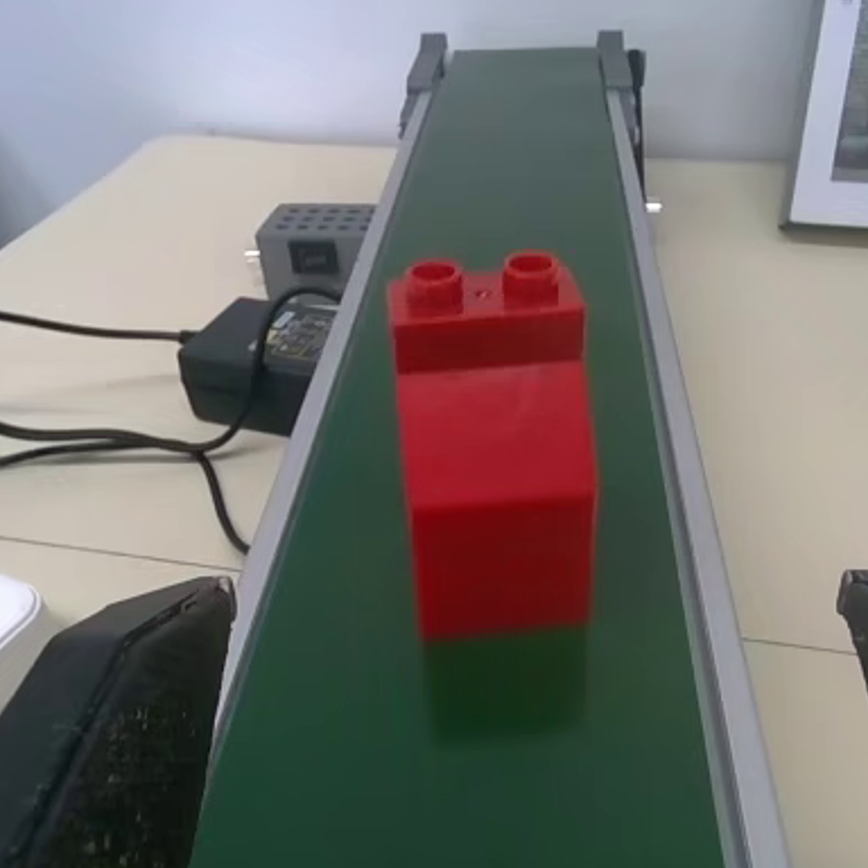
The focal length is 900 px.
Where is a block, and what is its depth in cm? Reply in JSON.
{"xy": [521, 315], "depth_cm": 15.3}
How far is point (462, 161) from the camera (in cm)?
38.5
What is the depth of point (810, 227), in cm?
48.6
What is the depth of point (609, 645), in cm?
16.7
